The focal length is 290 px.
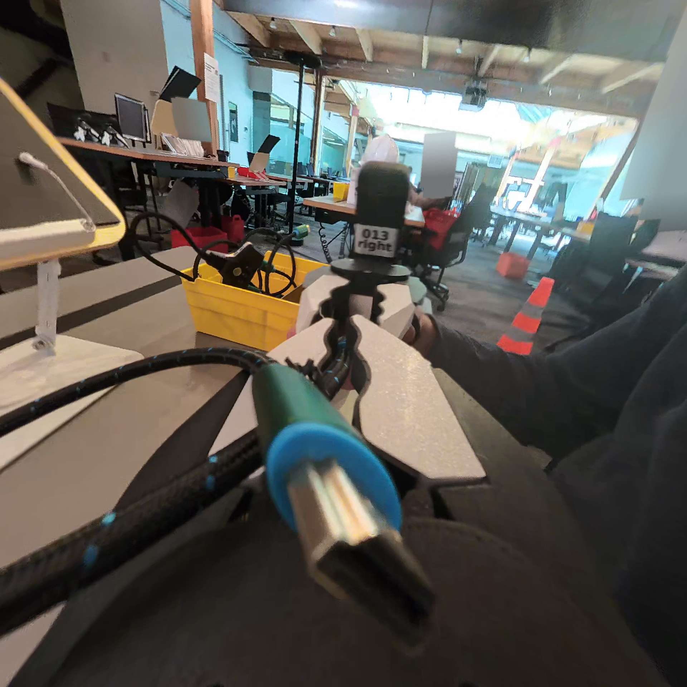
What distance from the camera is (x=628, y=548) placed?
190mm

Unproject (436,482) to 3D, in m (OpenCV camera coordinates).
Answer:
(0.020, 0.030, 0.062)

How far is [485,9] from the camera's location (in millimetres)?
2949

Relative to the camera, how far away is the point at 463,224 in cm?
238.5

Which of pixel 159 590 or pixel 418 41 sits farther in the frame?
pixel 418 41

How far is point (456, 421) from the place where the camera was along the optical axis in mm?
76

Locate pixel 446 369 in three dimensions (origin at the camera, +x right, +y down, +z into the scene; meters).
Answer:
(0.120, 0.031, 0.335)

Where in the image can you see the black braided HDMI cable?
[149,520]

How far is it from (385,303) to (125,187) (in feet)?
11.27

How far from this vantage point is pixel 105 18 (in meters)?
4.57

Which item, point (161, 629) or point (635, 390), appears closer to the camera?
point (161, 629)

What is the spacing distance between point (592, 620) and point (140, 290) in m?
0.72

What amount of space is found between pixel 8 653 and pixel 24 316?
1.559 feet

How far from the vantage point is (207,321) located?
1.534 feet

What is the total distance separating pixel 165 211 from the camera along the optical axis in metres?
3.23

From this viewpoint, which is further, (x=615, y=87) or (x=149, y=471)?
(x=615, y=87)

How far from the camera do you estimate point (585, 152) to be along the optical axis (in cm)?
499.4

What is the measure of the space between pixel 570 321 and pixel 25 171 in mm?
3695
